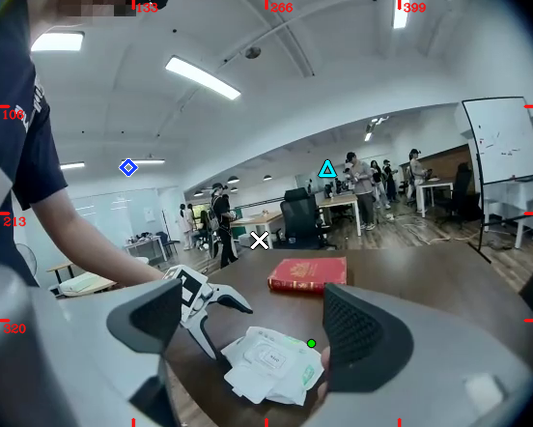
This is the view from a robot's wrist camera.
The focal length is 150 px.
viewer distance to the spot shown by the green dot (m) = 0.28
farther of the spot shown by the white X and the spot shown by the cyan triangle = spot shown by the cyan triangle
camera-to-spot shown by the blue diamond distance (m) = 3.76
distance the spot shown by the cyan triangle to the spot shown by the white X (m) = 3.70
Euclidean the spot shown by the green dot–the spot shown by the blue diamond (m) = 6.37
